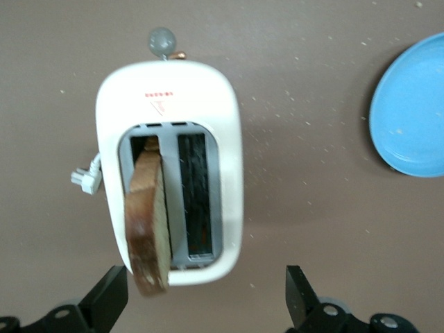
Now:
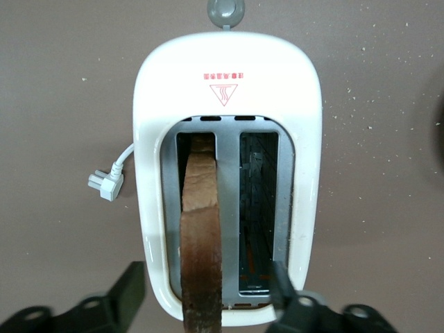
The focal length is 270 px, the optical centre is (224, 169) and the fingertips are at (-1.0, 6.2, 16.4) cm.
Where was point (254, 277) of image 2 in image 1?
[203, 245]
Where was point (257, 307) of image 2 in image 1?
[203, 267]
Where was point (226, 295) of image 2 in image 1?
[177, 259]
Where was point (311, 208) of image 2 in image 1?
[236, 188]
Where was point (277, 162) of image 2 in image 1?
[206, 155]
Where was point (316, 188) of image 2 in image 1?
[240, 173]
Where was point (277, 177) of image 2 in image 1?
[207, 167]
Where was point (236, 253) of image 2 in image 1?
[183, 225]
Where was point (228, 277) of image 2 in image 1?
[179, 245]
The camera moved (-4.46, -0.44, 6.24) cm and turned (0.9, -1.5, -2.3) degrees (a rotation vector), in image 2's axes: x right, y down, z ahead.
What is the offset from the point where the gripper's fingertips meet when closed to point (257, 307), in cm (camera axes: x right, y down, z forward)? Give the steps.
Same point in image 1: (203, 267)
Lens distortion: small
With the camera's turn undone = (203, 267) rotated by (-0.9, 1.5, 2.3) degrees = (206, 271)
Disparity in x = 206 − 257 = -51 px
Pixels from centre = 206 − 224 = -18 px
Depth = (focal length × move right − pixels from centre × move ahead) ÷ disparity = (270 × (-4.46) − (-18) × 6.24) ÷ (-51) = (-1204.2 − (-112.32)) ÷ (-51) = -1091.88 ÷ (-51) = 21.4 cm
Right of the camera ≈ 2.6 cm
Down from the camera ≈ 11.1 cm
Offset = (right, down, depth) − fingertips = (2.6, 11.1, 21.4) − (-1.0, 6.2, 16.4) = (3.6, 4.9, 5.0) cm
Between the fingers? no
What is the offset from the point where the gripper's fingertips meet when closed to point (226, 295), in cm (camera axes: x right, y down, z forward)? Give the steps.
Same point in image 1: (177, 259)
Lens distortion: small
With the camera's turn undone = (177, 259) rotated by (-0.9, 1.5, 2.3) degrees = (180, 262)
Disparity in x = 180 − 226 = -46 px
Pixels from centre = 180 − 224 = -44 px
Depth = (focal length × move right − pixels from centre × move ahead) ÷ disparity = (270 × (-4.46) − (-44) × 6.24) ÷ (-46) = (-1204.2 − (-274.56)) ÷ (-46) = -929.64 ÷ (-46) = 20.2 cm
Right of the camera = (x − centre x) × depth ÷ focal length = (226 − 224) × 20.2 ÷ 270 = 0.1 cm
Down from the camera = (y − centre y) × depth ÷ focal length = (295 − 169) × 20.2 ÷ 270 = 9.4 cm
Offset = (right, down, depth) − fingertips = (0.1, 9.4, 20.2) − (-1.0, 6.2, 16.4) = (1.1, 3.2, 3.8) cm
Between the fingers? no
